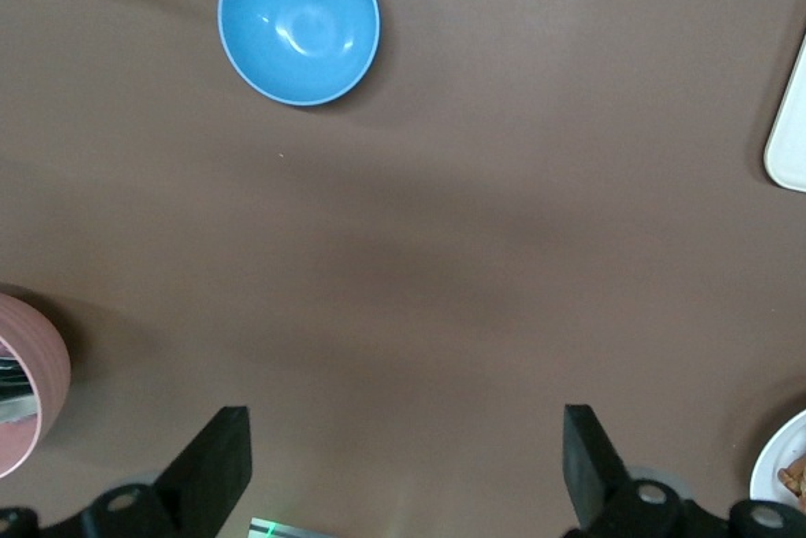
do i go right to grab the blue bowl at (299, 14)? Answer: no
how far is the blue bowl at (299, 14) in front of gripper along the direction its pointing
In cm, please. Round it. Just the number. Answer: 33
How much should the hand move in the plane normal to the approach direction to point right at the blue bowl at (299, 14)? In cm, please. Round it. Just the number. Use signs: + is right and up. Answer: (-12, 21)
